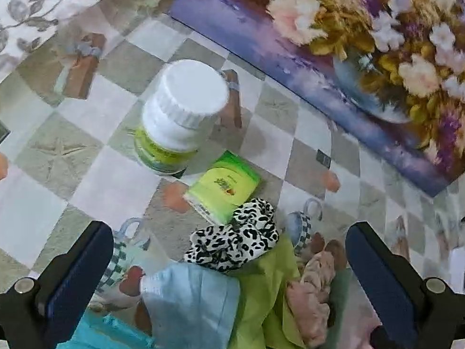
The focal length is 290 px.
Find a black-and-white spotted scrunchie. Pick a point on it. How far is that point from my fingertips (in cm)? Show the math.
Where the fingertips would meet: pixel (226, 219), depth ≈ 13.1 cm
Black-and-white spotted scrunchie: pixel (219, 248), depth ≈ 21.9 cm
Ahead = object depth - fingertip depth = 21.9 - 13.1 = 8.8 cm
Right of the fingertips ≈ -0.6 cm
Down from the fingertips ≈ 4.8 cm
Total distance = sqrt(ahead^2 + right^2 + down^2) = sqrt(8.8^2 + (-0.6)^2 + 4.8^2) = 10.0 cm
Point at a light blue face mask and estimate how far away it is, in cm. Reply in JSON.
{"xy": [190, 301], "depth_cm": 19.4}
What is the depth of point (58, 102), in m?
0.245
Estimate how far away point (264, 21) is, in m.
0.362
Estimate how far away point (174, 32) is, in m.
0.370
